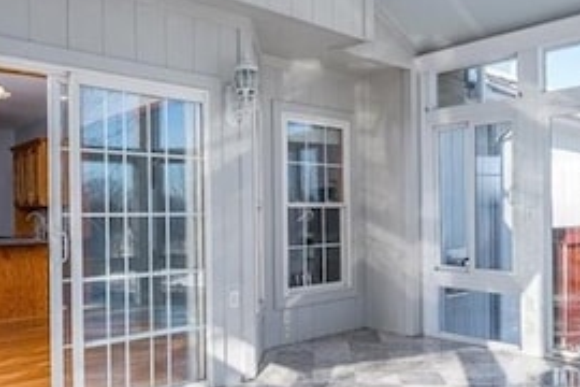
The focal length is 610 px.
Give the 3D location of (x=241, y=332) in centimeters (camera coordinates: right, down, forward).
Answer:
(-35, 99, 430)

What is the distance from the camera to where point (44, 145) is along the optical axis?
310 inches

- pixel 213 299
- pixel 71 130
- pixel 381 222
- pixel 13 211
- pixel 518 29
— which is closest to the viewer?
pixel 71 130

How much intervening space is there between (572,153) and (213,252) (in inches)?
115

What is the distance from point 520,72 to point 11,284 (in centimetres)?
552

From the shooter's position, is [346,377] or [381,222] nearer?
[346,377]

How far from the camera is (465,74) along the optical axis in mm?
5550

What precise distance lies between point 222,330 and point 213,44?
196 cm

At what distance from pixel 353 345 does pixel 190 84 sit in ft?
8.95

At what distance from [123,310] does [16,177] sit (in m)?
6.20

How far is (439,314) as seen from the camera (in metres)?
5.68

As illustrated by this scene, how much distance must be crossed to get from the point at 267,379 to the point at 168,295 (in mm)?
1016

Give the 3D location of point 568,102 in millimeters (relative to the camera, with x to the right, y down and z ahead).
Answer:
(2124, -688, 4714)

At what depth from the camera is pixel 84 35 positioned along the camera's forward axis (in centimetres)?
355

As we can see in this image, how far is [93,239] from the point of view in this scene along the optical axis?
141 inches

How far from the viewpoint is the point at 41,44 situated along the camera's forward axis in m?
3.36

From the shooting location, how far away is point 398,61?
224 inches

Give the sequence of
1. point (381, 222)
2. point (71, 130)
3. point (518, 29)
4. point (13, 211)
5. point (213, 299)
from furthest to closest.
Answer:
point (13, 211)
point (381, 222)
point (518, 29)
point (213, 299)
point (71, 130)

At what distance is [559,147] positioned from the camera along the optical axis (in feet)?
16.0

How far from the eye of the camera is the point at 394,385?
414 cm

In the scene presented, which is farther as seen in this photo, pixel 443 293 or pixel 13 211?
pixel 13 211

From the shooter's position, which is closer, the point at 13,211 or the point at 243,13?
the point at 243,13

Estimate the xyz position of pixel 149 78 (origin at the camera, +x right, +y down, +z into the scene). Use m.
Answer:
(-0.88, -0.71, 3.83)
